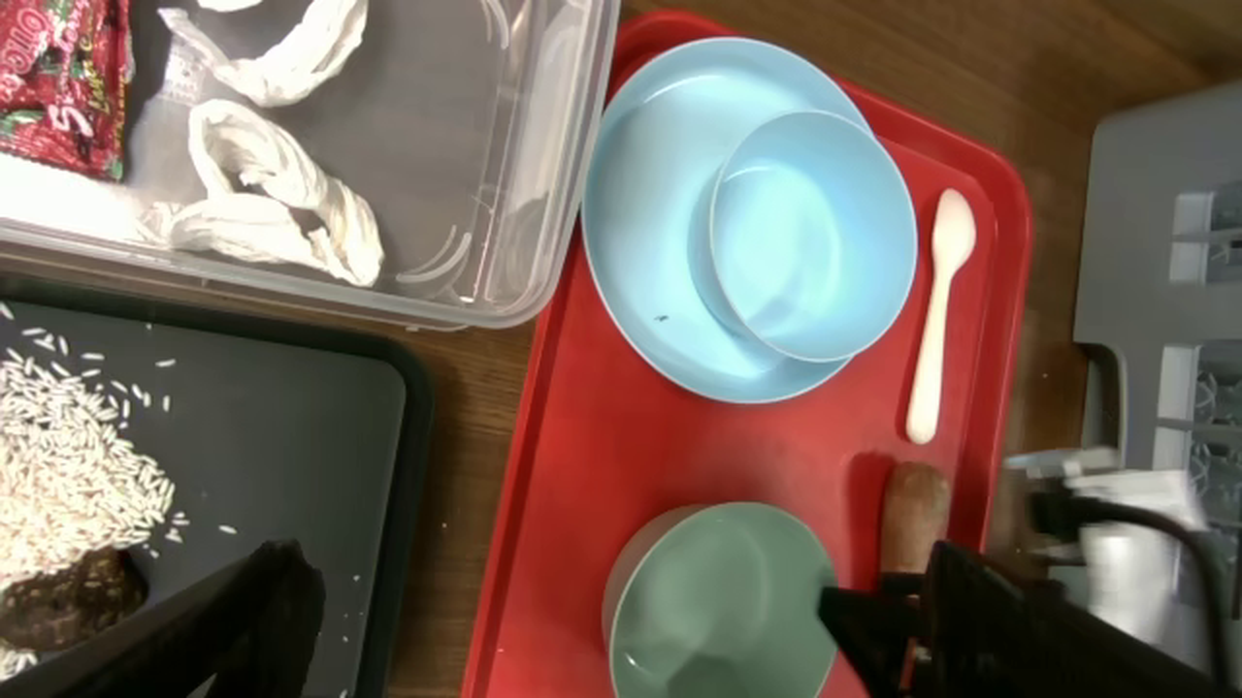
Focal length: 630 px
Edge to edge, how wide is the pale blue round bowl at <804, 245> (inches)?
It's about 4.5 in across.
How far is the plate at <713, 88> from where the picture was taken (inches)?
12.9 in, roughly.
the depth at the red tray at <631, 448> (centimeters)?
The depth is 31.8 cm.
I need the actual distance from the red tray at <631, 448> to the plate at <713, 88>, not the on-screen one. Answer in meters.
Around 0.192 m.
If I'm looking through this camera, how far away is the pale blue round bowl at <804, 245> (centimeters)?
Close to 34.9 cm.
